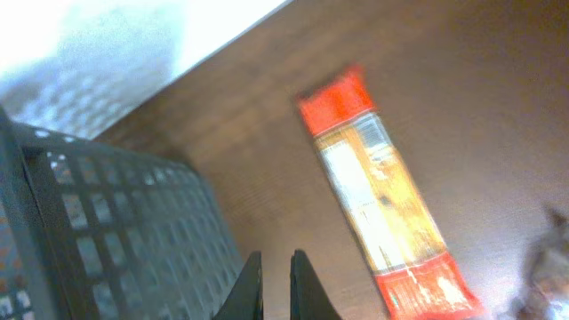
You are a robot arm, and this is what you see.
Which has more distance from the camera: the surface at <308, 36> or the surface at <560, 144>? The surface at <308, 36>, by depth.
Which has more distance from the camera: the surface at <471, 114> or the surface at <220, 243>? The surface at <220, 243>, by depth.
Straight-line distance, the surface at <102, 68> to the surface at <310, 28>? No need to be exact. 29 cm
